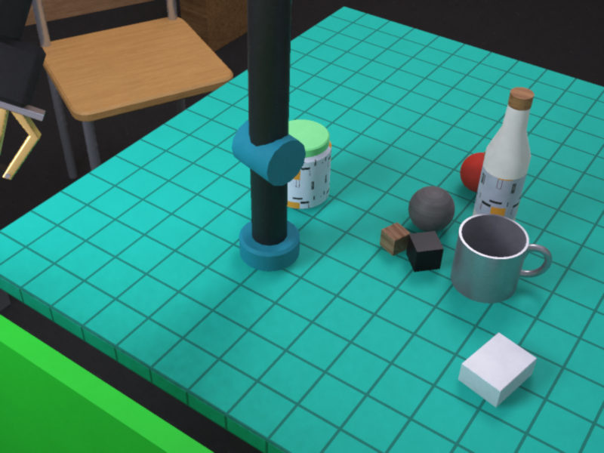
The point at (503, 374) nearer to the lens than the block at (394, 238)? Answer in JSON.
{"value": true}

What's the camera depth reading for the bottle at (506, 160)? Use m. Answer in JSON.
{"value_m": 1.043}

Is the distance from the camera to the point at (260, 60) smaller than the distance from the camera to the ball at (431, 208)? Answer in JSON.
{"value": true}

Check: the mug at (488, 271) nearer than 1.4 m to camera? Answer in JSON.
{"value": true}

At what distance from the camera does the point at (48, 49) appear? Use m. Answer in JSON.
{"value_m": 2.198}

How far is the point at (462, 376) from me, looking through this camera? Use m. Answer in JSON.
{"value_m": 0.934}

